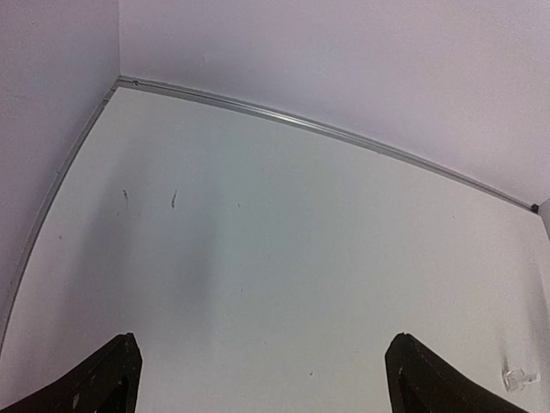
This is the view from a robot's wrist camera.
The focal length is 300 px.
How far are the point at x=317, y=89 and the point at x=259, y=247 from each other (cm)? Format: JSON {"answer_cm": 29.0}
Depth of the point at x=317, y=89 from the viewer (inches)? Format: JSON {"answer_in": 19.1}
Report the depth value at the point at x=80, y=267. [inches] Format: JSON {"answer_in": 11.2}
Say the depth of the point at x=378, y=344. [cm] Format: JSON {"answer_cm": 34.3}
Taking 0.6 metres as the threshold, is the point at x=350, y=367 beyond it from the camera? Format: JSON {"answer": false}
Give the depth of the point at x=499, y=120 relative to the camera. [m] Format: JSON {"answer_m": 0.481}
